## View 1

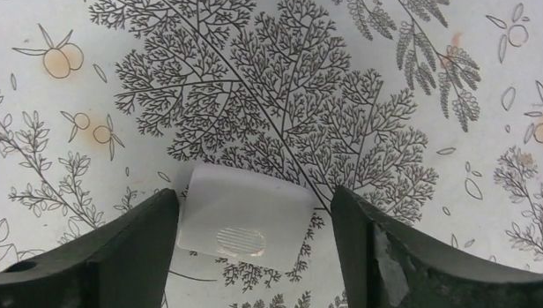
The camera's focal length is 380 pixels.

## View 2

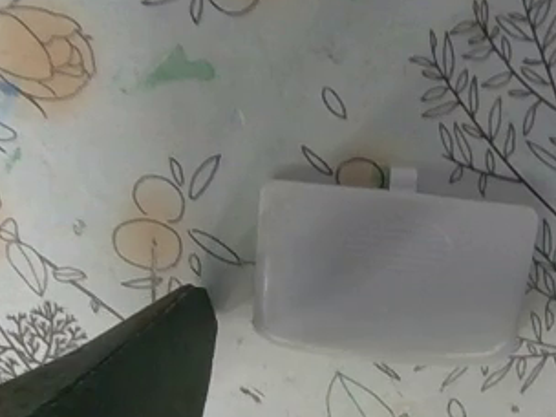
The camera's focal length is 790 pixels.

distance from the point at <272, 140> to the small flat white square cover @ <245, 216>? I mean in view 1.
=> 3.1 cm
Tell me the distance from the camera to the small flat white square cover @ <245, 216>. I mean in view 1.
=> 14.6 cm
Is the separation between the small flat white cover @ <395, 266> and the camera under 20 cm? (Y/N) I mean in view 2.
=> Y
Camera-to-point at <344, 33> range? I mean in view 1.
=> 14.3 cm
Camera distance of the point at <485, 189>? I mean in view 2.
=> 13.7 cm
